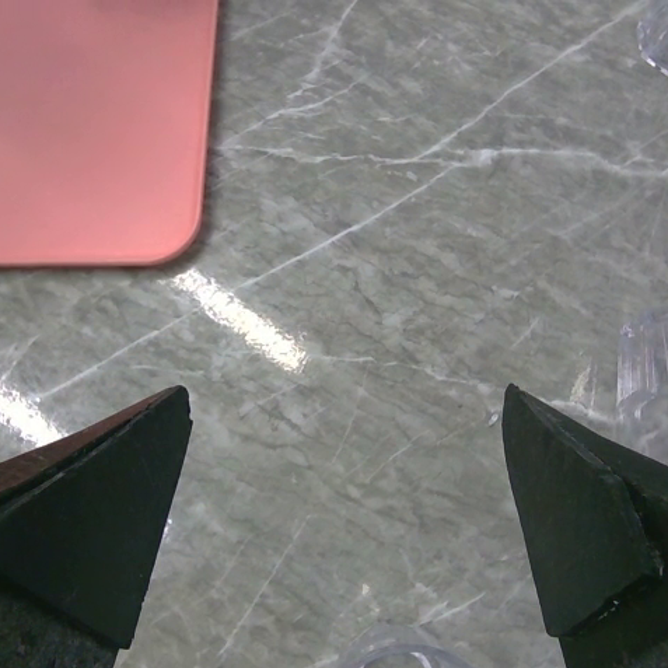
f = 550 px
Q1. Relative to the hand, does the salmon-pink rectangular tray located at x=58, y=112 fall on the left or right?
A1. left

Q2. how far do I still have to push forward to be even with the salmon-pink rectangular tray
A2. 28.9cm

